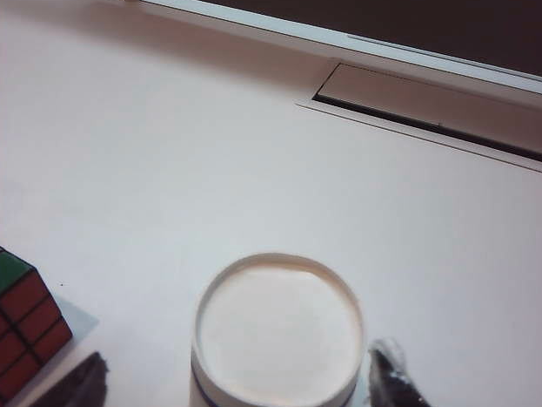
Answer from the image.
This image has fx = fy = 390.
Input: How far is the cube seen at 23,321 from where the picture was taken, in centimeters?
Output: About 16.9cm from the camera.
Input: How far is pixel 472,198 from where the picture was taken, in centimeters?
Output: About 29.8cm from the camera.
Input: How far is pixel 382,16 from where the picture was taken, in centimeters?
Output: About 42.7cm from the camera.
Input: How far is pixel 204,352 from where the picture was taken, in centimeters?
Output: About 11.3cm from the camera.
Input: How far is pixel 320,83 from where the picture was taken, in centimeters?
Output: About 41.5cm from the camera.
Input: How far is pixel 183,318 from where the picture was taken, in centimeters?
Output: About 21.4cm from the camera.
